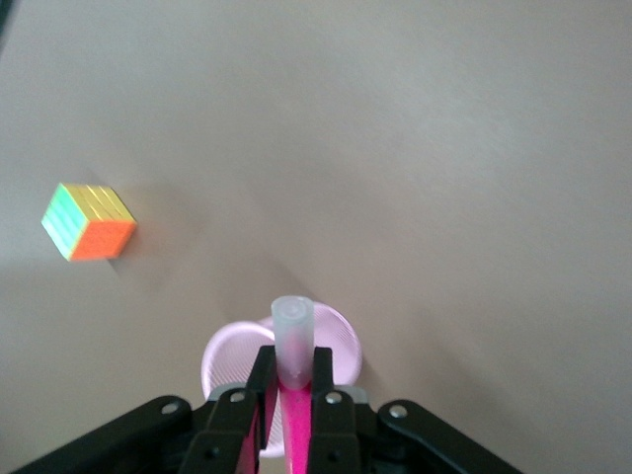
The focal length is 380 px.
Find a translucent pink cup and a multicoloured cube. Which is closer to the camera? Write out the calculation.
Translucent pink cup: at (228, 355), depth ≈ 29.2 cm
Multicoloured cube: at (89, 222), depth ≈ 39.7 cm
Comparison: 29.2 < 39.7
Closer to the camera: translucent pink cup
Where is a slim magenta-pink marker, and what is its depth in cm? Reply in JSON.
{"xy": [291, 394], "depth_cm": 15.5}
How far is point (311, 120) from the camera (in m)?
0.335
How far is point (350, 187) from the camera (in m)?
0.321
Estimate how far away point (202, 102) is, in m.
0.390
